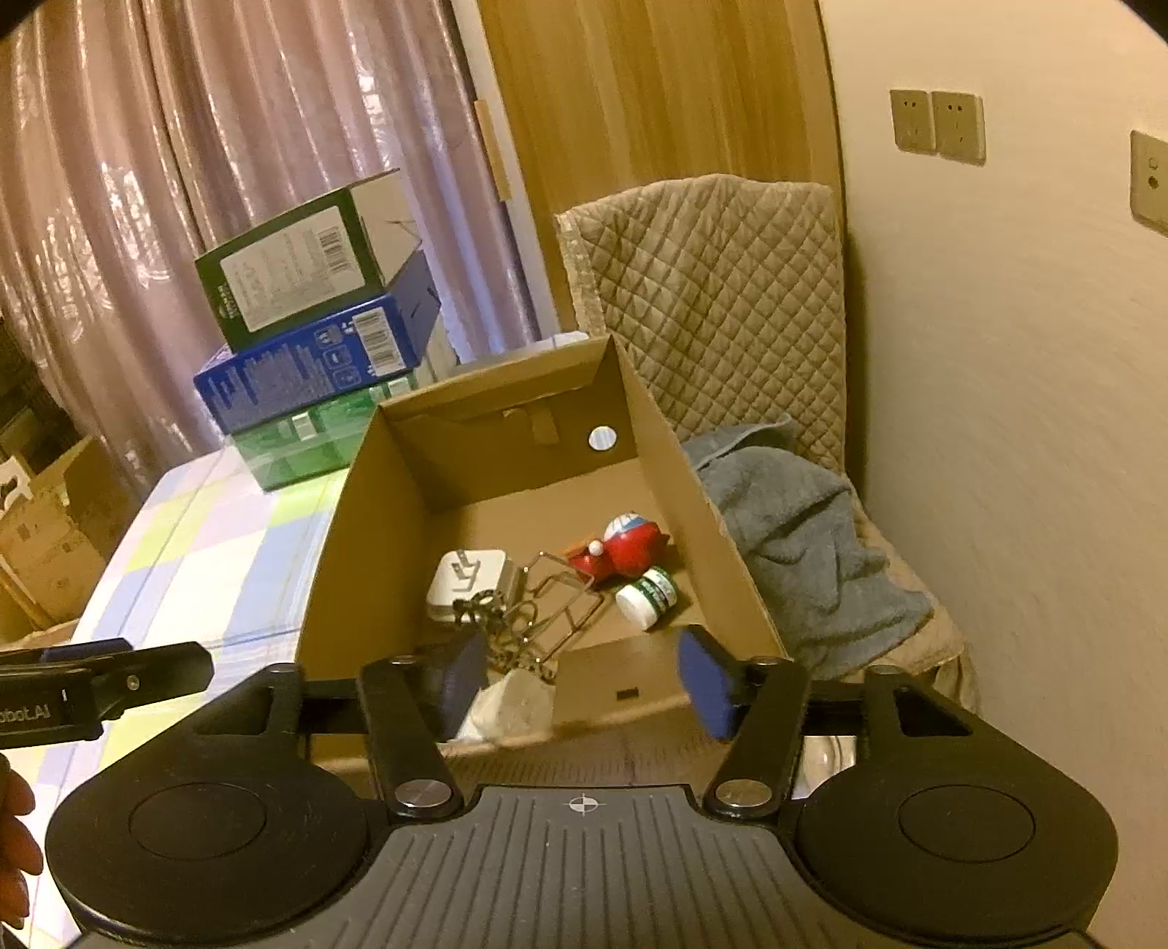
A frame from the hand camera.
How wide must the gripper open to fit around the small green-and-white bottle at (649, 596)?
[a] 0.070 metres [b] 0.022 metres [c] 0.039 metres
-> c
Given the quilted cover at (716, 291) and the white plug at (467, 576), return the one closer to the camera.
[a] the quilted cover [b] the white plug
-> b
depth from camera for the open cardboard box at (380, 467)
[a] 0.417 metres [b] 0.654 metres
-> a
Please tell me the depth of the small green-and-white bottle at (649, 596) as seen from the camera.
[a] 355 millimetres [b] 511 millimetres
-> a
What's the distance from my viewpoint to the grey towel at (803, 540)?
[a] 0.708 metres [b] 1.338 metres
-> a
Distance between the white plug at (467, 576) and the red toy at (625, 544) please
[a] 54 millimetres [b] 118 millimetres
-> b
